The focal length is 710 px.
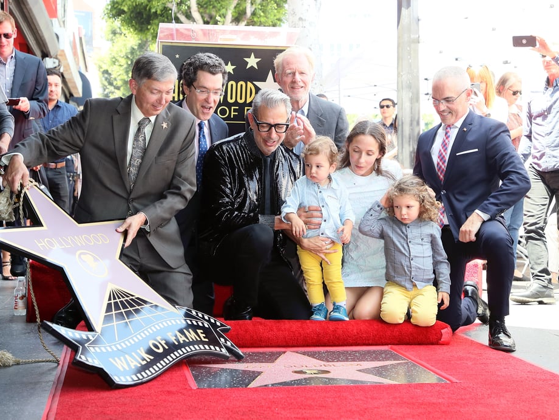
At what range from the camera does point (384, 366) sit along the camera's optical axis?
343 cm

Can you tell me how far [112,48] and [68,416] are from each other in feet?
136

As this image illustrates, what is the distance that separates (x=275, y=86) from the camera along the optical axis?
5.94 m

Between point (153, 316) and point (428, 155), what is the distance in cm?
209

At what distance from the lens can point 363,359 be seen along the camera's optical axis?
3.57 meters

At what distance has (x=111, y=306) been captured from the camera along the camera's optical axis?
328cm

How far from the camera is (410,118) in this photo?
27.3 feet

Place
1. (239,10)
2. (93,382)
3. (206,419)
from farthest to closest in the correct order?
(239,10)
(93,382)
(206,419)

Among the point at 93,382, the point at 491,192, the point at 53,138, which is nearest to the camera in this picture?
the point at 93,382

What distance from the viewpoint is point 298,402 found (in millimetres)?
2738

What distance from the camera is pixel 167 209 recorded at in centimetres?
368

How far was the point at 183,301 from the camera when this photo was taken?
3.83m

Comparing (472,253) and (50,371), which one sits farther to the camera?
(472,253)

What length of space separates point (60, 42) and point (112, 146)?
13387mm

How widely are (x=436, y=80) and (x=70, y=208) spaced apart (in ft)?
17.8

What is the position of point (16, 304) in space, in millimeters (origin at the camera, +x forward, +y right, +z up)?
(4745, -1764, -632)

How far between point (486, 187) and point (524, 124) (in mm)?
2803

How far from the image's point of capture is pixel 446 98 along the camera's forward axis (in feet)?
14.2

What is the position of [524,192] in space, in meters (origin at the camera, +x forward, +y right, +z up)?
(4.11, 1.41, 0.10)

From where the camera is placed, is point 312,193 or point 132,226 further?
point 312,193

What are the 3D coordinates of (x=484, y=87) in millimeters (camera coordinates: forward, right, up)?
(6603, 1895, 1127)

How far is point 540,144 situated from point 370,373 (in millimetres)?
4026

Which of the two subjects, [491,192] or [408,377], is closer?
[408,377]
